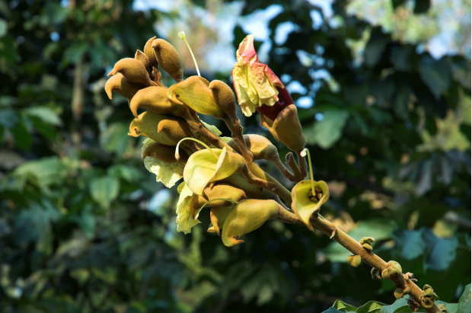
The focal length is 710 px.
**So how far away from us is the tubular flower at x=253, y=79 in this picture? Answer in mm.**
About 377 mm

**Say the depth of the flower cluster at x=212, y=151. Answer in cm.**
About 36.8 cm

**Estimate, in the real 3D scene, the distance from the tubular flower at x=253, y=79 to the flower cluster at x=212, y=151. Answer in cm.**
About 4.5 cm

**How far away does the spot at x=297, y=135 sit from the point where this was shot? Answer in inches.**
About 15.3 in

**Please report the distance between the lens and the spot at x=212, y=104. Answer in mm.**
About 380 mm

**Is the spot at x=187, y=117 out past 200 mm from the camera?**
Yes

